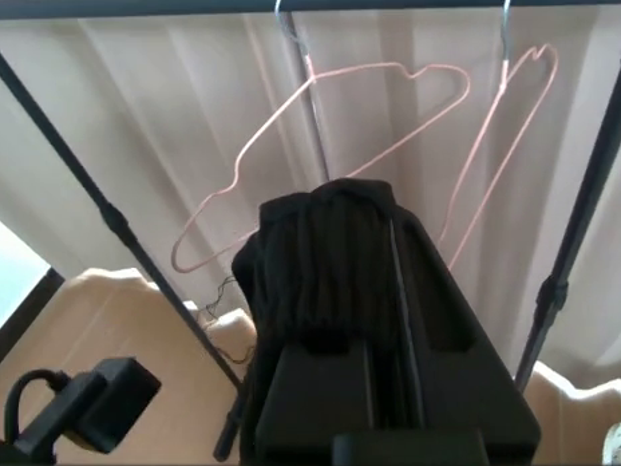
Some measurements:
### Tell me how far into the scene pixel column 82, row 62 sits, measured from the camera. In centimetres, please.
86.6

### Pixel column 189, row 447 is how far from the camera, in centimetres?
135.3

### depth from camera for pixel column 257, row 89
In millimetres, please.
774

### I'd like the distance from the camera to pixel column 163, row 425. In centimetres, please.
142.0

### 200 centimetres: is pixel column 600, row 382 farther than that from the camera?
No

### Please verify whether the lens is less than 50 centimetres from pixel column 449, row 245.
No

